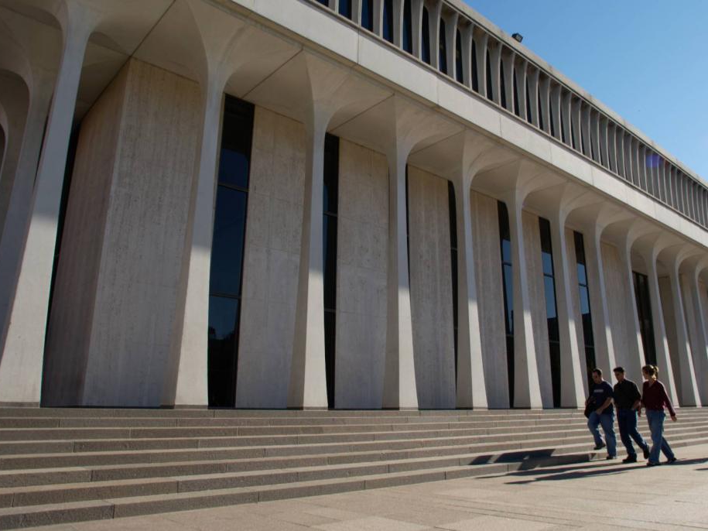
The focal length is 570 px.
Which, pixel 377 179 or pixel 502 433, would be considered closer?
pixel 502 433

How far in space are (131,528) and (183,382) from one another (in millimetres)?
6602

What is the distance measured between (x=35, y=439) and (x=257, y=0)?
10.4m

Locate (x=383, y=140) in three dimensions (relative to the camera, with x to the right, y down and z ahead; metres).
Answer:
(0.99, -4.14, 18.78)

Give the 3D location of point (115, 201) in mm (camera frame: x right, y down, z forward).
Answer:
(-5669, -1527, 14093)

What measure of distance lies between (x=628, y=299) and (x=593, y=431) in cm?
1747

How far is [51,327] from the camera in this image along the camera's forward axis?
15297 millimetres

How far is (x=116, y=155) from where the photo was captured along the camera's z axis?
47.1ft

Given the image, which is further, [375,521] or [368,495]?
[368,495]

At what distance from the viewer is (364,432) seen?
34.5 feet

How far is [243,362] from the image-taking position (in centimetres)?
1494

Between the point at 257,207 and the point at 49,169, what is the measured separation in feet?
19.2

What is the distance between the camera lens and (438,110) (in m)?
17.2

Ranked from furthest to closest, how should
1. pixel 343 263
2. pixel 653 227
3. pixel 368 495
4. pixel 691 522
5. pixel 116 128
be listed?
pixel 653 227 → pixel 343 263 → pixel 116 128 → pixel 368 495 → pixel 691 522

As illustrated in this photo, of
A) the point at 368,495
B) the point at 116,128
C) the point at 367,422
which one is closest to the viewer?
the point at 368,495

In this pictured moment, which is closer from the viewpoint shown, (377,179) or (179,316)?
(179,316)

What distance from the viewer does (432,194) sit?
69.1ft

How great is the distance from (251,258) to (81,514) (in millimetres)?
10504

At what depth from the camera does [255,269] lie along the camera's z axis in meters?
15.7

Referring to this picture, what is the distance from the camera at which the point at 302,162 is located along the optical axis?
17512 mm

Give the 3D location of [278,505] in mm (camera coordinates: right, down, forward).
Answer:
(-808, 2615, 6266)

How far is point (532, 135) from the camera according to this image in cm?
2021

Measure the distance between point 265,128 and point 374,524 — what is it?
13941 millimetres
